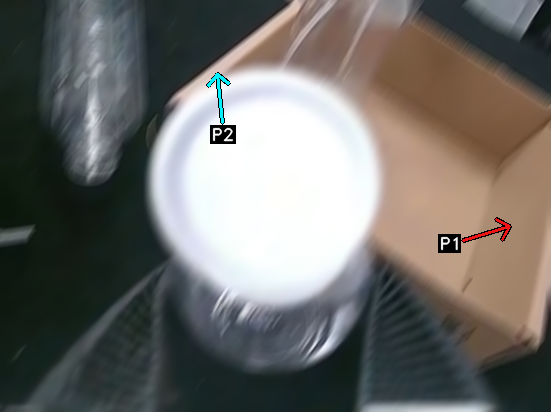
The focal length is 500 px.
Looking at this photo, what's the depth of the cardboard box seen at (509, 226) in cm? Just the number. 22.9
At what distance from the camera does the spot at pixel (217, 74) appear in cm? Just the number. 18.6
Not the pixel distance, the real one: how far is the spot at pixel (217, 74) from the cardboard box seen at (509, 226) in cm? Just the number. 14.7
